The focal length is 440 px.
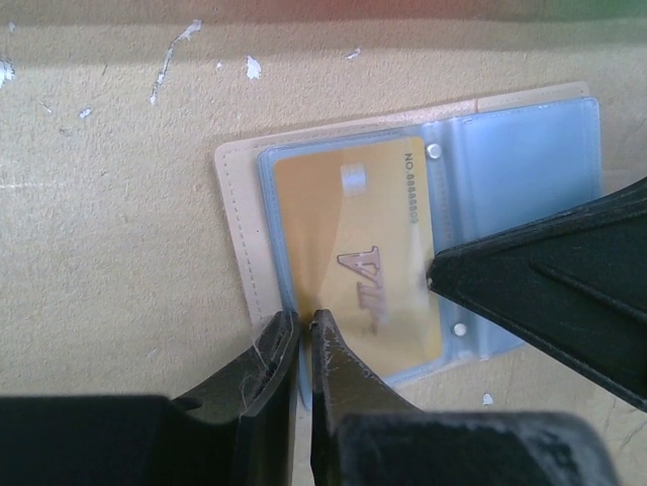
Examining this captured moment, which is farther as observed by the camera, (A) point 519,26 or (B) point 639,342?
(A) point 519,26

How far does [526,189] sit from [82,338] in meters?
0.17

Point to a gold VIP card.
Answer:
(360,233)

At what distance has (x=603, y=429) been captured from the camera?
0.21 metres

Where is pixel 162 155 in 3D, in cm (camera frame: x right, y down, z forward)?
(-5.1, -2.8, 13.8)

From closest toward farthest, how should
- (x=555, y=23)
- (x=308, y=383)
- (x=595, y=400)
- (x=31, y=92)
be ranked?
(x=308, y=383) < (x=31, y=92) < (x=555, y=23) < (x=595, y=400)

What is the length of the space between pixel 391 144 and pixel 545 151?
2.60 inches

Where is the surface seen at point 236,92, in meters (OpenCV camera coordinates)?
(-0.029, -0.049, 0.142)

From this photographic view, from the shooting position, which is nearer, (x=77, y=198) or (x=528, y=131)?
(x=77, y=198)

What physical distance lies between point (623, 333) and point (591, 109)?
0.343 ft

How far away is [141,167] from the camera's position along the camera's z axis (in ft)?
0.45

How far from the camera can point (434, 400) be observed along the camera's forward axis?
17.9 cm

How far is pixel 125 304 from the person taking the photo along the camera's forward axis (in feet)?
0.46

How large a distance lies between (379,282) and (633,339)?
3.16 inches

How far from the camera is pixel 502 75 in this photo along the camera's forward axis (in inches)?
6.82

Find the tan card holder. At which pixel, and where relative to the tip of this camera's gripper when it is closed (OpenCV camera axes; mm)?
[242, 203], offset (-21, -40, -2)

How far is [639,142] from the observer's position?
0.20 metres

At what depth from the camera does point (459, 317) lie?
0.570 ft

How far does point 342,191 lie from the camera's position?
0.498 feet
